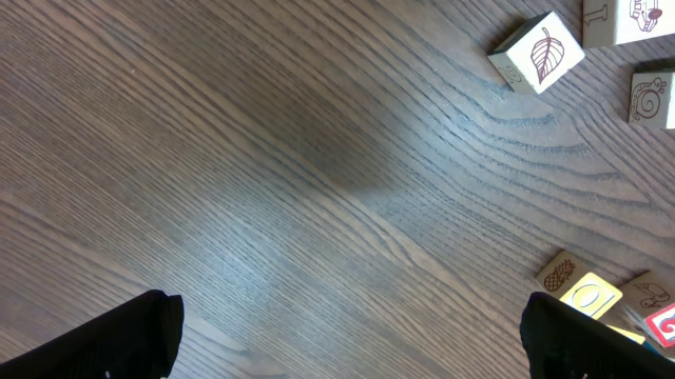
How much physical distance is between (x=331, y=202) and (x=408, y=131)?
0.072 m

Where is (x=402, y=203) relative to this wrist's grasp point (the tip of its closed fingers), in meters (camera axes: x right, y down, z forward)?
(0.045, -0.025, 0.144)

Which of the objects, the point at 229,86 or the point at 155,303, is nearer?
the point at 155,303

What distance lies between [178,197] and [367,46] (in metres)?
0.167

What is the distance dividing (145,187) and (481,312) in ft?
0.878

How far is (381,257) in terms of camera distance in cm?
25.2

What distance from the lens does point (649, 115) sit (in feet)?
0.641

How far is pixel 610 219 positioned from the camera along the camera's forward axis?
23.3cm

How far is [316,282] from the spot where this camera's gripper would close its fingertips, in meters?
0.171

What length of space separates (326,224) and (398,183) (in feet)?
0.193

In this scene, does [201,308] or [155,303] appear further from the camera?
[201,308]

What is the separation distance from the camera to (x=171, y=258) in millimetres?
263

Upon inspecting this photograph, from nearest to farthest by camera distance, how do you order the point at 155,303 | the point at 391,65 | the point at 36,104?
1. the point at 155,303
2. the point at 391,65
3. the point at 36,104

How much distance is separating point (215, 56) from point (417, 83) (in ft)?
0.423

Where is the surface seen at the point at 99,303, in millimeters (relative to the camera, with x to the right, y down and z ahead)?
(-198, 93, 280)

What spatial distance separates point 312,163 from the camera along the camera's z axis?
0.234 m

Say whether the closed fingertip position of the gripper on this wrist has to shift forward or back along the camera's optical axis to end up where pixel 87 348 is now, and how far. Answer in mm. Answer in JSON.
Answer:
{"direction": "back", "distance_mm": 32}

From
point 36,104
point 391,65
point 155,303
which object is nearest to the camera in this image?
point 155,303

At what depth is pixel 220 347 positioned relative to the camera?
28.6cm

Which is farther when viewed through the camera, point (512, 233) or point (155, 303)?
point (512, 233)

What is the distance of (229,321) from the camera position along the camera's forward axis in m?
0.278

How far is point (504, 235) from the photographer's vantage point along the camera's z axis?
9.50 inches

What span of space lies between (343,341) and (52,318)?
24.8cm

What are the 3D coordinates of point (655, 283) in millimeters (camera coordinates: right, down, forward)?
(219, 64, 234)

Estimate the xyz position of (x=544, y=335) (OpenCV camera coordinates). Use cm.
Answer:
(5.0, 3.5, 8.3)

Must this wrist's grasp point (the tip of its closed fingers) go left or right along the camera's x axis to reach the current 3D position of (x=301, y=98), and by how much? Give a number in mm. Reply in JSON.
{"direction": "left", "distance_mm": 23}

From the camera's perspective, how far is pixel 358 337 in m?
0.275
